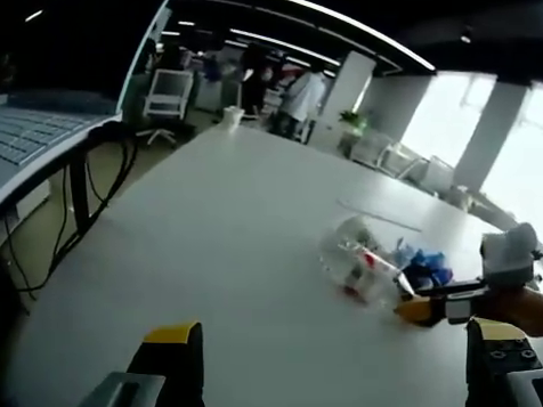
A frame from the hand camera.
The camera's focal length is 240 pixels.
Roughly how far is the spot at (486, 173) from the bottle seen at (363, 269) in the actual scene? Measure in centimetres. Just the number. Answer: 306.4
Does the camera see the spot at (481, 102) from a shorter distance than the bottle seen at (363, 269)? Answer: No.
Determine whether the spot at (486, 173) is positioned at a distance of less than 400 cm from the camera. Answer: Yes.
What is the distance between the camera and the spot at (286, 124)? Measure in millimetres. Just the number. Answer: 2722
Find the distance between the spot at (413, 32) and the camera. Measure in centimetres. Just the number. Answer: 294.5
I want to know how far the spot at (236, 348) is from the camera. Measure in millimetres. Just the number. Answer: 199
